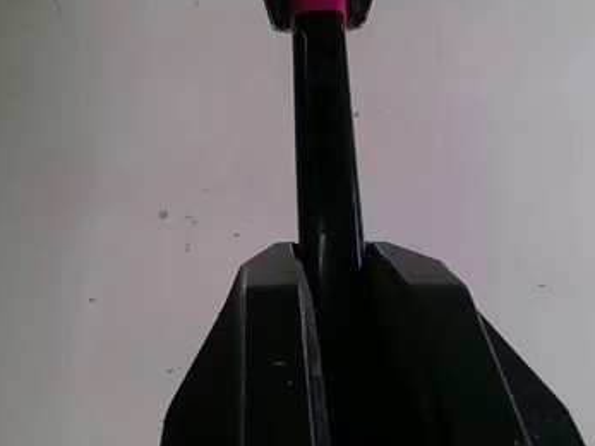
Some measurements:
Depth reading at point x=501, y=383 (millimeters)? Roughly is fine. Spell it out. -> Sixty-six millimetres
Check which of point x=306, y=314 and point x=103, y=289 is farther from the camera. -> Point x=103, y=289
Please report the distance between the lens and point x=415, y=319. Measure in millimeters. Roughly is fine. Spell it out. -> Seventy-one millimetres
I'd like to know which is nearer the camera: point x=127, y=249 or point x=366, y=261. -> Point x=366, y=261
